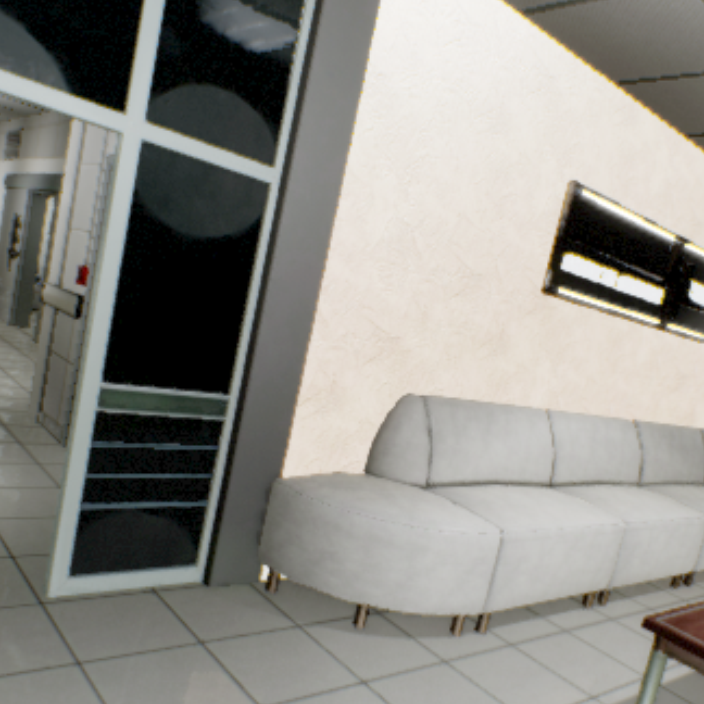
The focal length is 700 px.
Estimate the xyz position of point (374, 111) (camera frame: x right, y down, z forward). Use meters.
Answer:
(0.13, -1.17, 3.56)

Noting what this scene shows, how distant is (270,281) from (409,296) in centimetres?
91

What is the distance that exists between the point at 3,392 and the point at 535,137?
531 cm

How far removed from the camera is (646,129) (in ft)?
16.3

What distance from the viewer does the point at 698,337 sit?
19.6 ft

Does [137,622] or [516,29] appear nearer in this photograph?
[137,622]

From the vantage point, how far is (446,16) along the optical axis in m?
3.72

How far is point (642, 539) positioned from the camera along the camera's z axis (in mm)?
4272

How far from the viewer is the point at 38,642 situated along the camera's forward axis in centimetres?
269

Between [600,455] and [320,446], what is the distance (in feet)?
7.73

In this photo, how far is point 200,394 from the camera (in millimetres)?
3336

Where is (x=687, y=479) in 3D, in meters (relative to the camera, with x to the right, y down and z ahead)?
(2.96, 1.13, 5.86)

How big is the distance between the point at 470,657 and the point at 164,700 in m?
1.48

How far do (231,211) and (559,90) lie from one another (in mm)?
2328

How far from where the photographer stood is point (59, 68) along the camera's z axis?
9.09 feet

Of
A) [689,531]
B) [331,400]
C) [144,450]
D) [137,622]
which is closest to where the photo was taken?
[137,622]

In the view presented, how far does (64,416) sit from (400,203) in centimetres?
328

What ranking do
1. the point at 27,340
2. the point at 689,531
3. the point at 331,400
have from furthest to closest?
1. the point at 27,340
2. the point at 689,531
3. the point at 331,400

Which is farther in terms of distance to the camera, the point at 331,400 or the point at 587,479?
the point at 587,479

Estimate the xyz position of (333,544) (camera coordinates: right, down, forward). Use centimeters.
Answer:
(-8, 92, 325)

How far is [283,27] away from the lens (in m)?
3.28

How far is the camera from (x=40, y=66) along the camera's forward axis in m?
2.73
